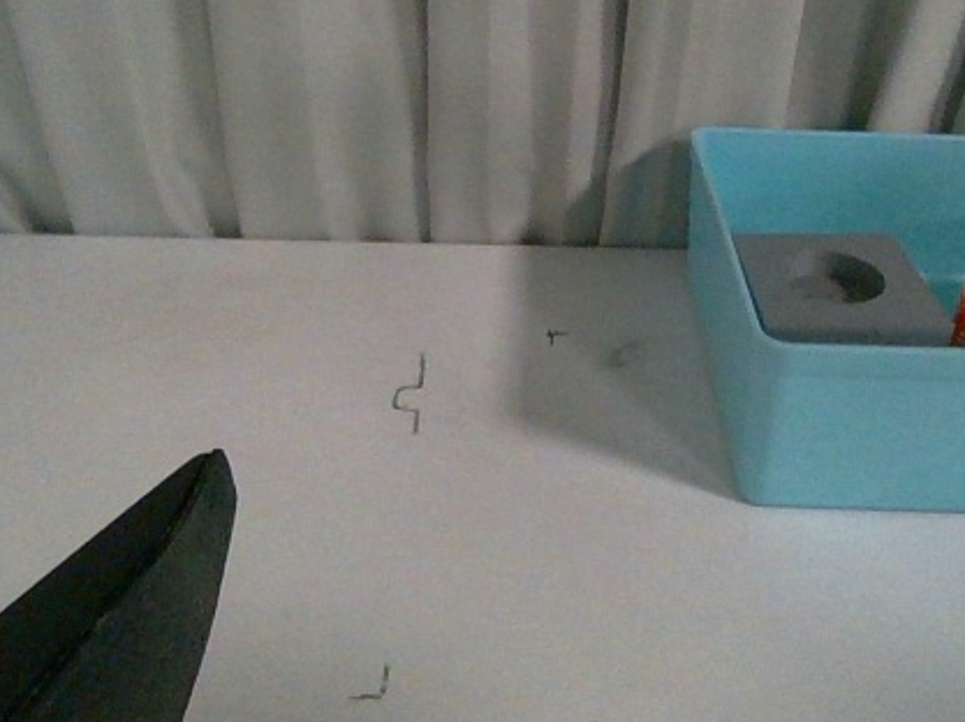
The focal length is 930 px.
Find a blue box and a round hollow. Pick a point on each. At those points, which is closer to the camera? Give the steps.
Blue box: pixel (838, 426), depth ≈ 40.9 cm
Round hollow: pixel (822, 276), depth ≈ 49.6 cm
Depths: 40.9 < 49.6
Answer: blue box
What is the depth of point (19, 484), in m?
0.456
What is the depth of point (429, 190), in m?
0.635
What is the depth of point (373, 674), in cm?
36.9
